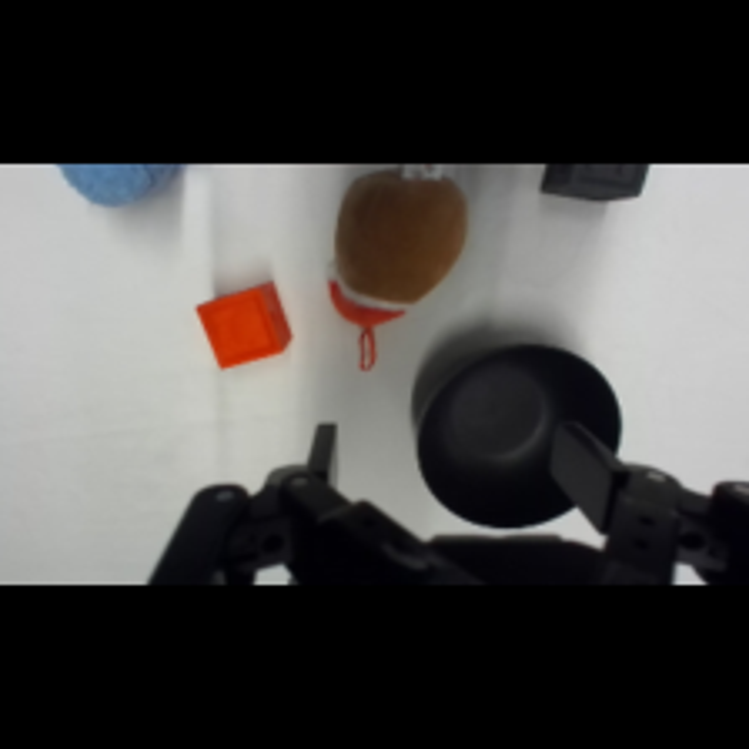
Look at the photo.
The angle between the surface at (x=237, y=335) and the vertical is 87°.
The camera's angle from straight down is 17°.
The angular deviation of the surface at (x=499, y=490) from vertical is 26°.
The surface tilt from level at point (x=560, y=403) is 50°.
